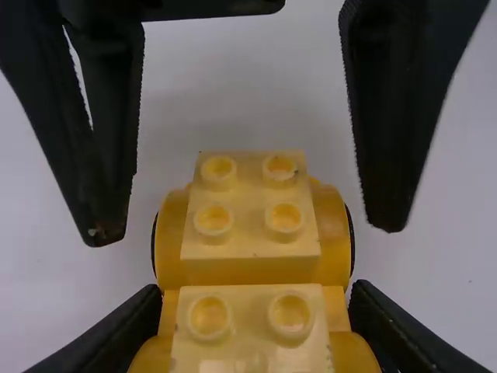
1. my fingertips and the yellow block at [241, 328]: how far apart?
1.4 inches
